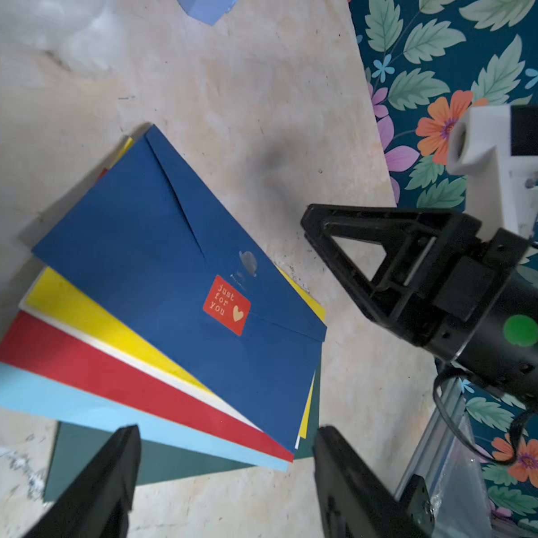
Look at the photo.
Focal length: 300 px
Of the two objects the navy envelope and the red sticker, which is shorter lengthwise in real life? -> the red sticker
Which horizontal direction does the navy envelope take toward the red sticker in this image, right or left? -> right
